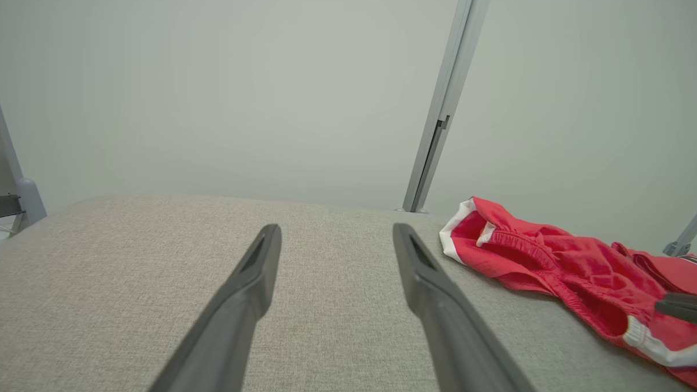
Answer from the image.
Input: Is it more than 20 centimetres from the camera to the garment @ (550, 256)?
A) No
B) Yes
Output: B
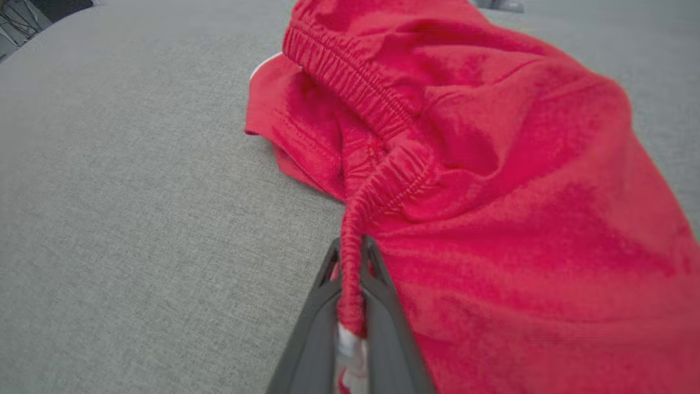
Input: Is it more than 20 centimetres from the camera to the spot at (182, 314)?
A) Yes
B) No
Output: B
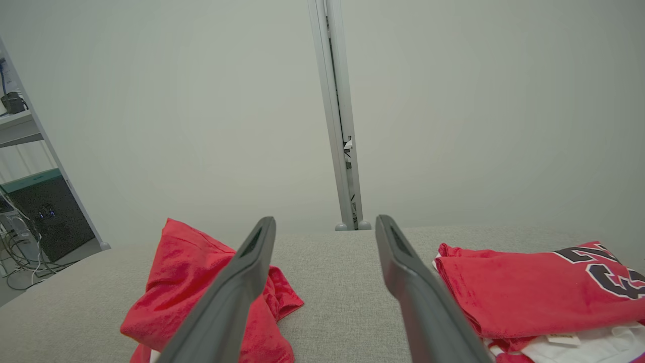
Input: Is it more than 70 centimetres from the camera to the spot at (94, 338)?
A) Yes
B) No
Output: B
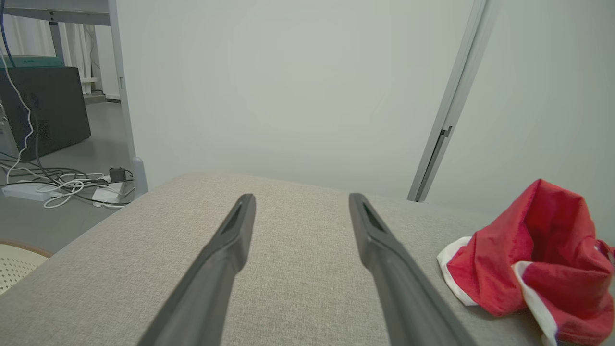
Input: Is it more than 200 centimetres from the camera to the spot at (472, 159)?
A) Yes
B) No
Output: B
